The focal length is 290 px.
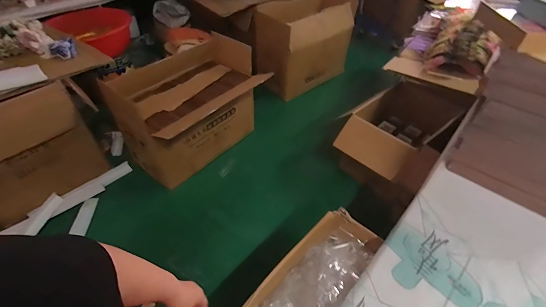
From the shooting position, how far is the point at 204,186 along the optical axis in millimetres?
1760

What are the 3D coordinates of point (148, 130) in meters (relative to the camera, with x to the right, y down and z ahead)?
(-0.693, -0.126, 1.625)

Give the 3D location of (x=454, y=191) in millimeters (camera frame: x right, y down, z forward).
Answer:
(569, 119, 914)

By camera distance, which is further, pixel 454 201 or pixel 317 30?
pixel 317 30

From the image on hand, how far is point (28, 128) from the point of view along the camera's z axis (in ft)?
4.53

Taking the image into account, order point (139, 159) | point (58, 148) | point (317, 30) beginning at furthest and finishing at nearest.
1. point (317, 30)
2. point (139, 159)
3. point (58, 148)

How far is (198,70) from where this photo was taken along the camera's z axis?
1842 mm

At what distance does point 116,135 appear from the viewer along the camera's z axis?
6.599 feet

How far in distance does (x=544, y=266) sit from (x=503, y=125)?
1.278 feet

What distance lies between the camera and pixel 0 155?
4.417ft

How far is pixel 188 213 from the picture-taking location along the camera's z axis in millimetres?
1687

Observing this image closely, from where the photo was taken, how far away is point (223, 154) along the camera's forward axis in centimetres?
192.5

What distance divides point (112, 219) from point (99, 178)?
11.70 inches

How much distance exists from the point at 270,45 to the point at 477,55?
129.9cm

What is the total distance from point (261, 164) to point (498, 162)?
3.982 ft

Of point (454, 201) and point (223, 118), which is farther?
point (223, 118)

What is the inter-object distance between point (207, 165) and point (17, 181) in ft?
3.12

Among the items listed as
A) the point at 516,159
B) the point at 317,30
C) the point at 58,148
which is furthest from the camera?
the point at 317,30

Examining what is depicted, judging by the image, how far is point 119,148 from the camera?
2.00 metres

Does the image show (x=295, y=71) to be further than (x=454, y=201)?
Yes

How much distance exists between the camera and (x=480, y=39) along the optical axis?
155.6 cm

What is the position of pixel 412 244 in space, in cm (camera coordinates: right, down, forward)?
(37.4, 24.3, 78.0)

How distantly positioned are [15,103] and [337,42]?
80.74 inches
